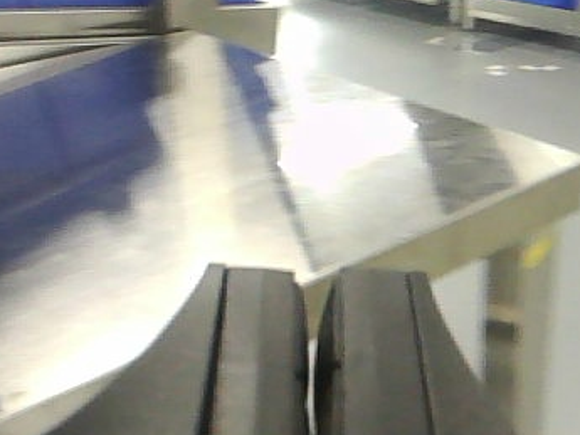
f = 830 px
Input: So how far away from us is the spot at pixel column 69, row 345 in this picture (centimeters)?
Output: The camera is 37.2 cm from the spot at pixel column 69, row 345.
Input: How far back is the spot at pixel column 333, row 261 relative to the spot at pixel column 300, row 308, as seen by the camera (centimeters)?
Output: 32.5 cm, approximately.
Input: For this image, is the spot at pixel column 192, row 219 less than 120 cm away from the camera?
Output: yep
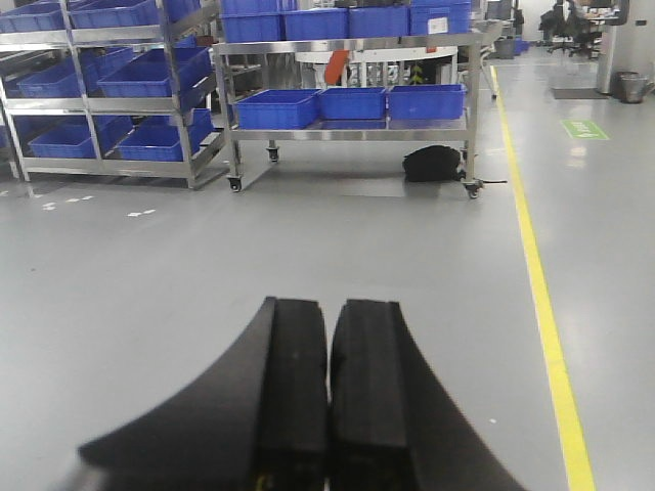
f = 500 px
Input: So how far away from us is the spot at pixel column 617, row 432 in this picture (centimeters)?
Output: The camera is 125.5 cm from the spot at pixel column 617, row 432.
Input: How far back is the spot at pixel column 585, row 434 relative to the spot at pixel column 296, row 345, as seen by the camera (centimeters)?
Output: 115.9 cm, approximately.
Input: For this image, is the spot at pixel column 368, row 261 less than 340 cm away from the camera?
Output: yep
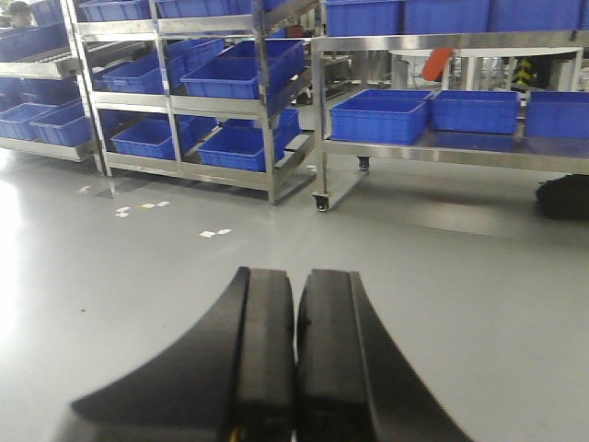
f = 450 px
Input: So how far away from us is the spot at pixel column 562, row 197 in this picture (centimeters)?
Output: The camera is 207.8 cm from the spot at pixel column 562, row 197.
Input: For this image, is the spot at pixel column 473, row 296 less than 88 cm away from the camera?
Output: nope
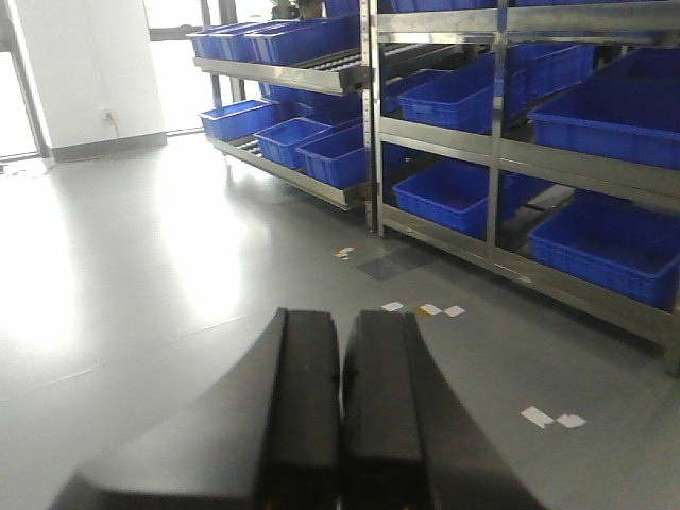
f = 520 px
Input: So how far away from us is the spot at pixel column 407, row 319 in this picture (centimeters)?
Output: The camera is 11.0 cm from the spot at pixel column 407, row 319.
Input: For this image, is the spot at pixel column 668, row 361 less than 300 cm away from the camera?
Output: yep
